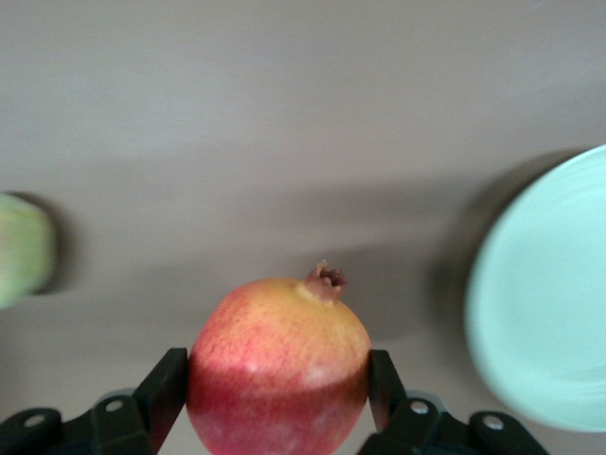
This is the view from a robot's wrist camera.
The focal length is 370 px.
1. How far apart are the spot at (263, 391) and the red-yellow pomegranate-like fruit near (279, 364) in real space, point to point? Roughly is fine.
1 cm.
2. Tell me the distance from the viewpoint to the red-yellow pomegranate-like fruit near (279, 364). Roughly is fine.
13 cm.
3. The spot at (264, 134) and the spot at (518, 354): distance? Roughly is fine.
26 cm.
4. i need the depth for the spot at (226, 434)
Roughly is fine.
13 cm.
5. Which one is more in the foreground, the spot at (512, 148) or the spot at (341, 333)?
The spot at (341, 333).
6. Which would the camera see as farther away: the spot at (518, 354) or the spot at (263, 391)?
The spot at (518, 354).
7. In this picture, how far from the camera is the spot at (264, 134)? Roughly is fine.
27 cm.
